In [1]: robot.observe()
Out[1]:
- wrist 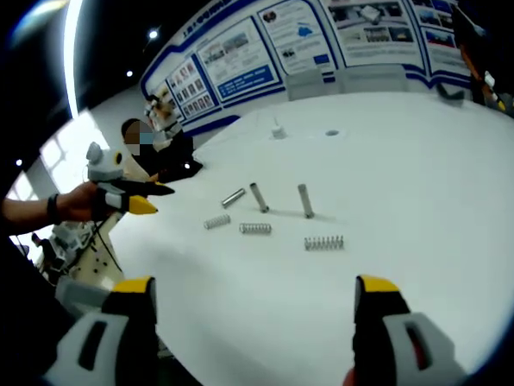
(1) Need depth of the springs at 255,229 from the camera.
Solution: The scene depth at the springs at 255,229 is 0.28 meters.
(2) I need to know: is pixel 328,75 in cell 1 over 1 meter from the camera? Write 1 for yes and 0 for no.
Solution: 1
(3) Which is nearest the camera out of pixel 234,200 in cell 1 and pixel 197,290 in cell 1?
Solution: Of pixel 234,200 in cell 1 and pixel 197,290 in cell 1, the lower depth value goes to pixel 197,290 in cell 1.
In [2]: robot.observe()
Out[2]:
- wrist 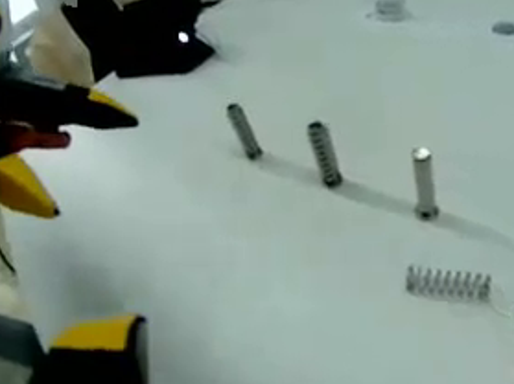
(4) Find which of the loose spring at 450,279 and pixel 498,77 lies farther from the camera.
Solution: Comparing pixel 498,77 and the loose spring at 450,279, the more distant object is pixel 498,77.
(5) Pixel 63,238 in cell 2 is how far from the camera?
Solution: The range from the camera to pixel 63,238 in cell 2 is 0.39 meters.
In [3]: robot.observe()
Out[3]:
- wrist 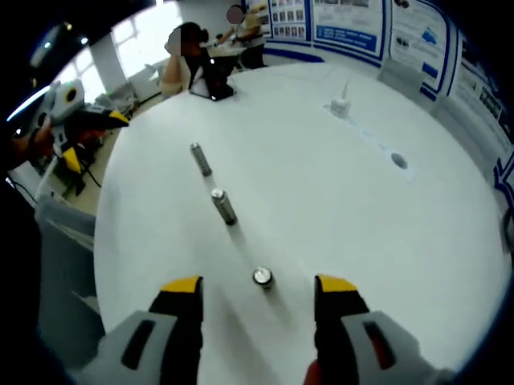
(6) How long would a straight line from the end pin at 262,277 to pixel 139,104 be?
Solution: The estimated distance from pixel 139,104 to the end pin at 262,277 is 4.71 meters.
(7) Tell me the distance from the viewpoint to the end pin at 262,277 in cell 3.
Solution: The distance between the lens and the end pin at 262,277 in cell 3 is 0.11 meters.
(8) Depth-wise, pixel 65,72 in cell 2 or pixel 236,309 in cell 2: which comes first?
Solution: Looking at pixel 65,72 in cell 2 and pixel 236,309 in cell 2, what sits nearer the lens is pixel 236,309 in cell 2.
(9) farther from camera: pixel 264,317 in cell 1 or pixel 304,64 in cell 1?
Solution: Comparing pixel 304,64 in cell 1 and pixel 264,317 in cell 1, the more distant object is pixel 304,64 in cell 1.
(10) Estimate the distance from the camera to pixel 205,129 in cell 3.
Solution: In camera coordinates, pixel 205,129 in cell 3 has a depth of 0.33 meters.
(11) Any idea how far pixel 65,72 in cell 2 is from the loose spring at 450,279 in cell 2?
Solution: The loose spring at 450,279 in cell 2 lies at a distance from pixel 65,72 in cell 2 of about 1.08 meters.
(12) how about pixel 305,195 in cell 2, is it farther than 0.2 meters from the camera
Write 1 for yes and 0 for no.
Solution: 1
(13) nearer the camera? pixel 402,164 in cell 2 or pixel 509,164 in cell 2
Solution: In the comparison between pixel 402,164 in cell 2 and pixel 509,164 in cell 2, the closer to the camera is pixel 509,164 in cell 2.
